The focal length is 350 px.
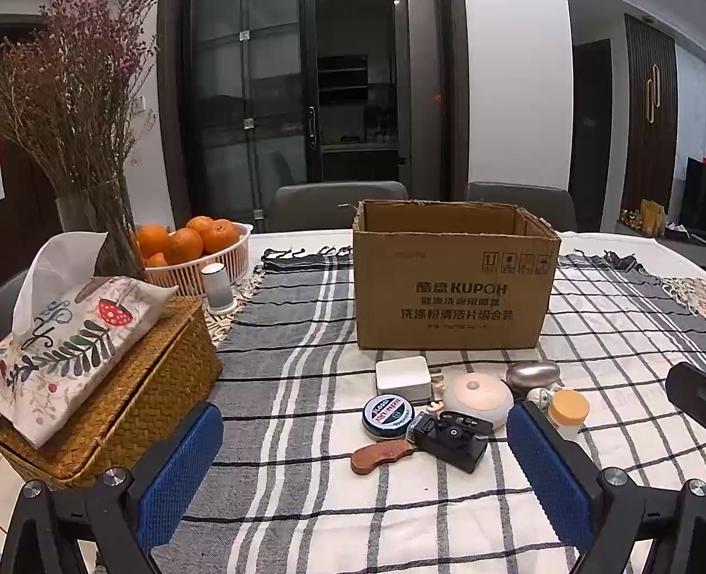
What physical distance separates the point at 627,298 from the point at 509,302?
35.2 cm

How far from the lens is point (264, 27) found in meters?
1.353

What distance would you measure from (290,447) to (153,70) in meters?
1.951

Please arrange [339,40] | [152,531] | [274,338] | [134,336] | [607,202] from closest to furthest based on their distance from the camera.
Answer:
[152,531] < [134,336] < [274,338] < [339,40] < [607,202]

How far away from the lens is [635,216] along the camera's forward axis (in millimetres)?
2093

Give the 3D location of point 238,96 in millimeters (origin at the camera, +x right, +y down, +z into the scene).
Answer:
(-596, -991, 1526)

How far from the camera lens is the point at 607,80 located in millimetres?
2056

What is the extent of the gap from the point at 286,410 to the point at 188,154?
5.914ft

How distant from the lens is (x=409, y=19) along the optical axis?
1417 mm

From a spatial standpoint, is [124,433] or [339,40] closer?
[124,433]

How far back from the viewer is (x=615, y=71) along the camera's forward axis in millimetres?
1904

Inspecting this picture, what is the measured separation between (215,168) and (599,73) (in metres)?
3.329

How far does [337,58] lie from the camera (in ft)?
7.054

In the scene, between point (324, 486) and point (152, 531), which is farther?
point (324, 486)

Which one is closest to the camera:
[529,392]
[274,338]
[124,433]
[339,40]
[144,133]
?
[124,433]

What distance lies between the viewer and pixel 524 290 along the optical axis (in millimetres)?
353

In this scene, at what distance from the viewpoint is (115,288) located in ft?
0.895

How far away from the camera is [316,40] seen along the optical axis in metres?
1.372

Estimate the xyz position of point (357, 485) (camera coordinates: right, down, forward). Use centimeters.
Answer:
(0.3, 16.2, 25.0)

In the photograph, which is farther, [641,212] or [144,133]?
[641,212]

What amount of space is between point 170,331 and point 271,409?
0.425ft

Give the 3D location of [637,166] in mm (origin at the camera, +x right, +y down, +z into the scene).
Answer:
(2389, -1075, 2051)

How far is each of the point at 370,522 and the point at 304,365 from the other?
0.210 meters
